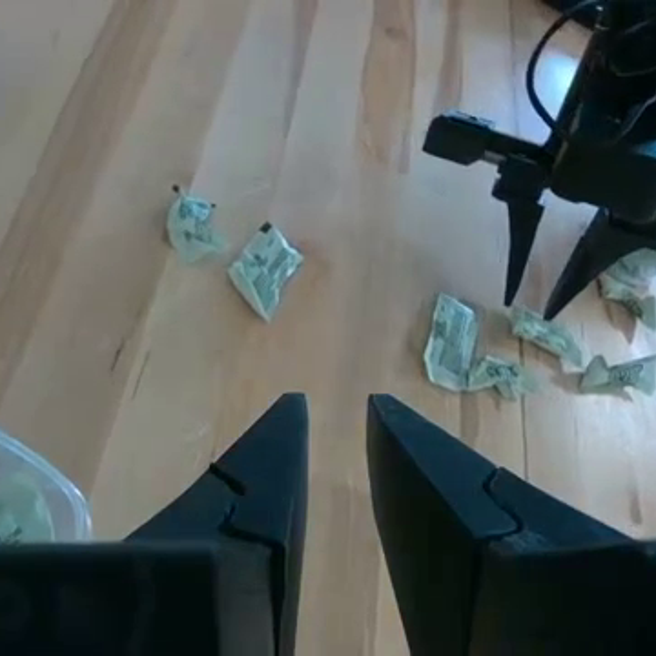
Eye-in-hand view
With respect to the fingertips, the small packet at (545, 334) shows up on the right side of the frame.
In camera directions, the thin paper packet at (266, 265) must be moved to the small packet at (545, 334) by 174 mm to the right, 38 mm down and 60 mm forward.
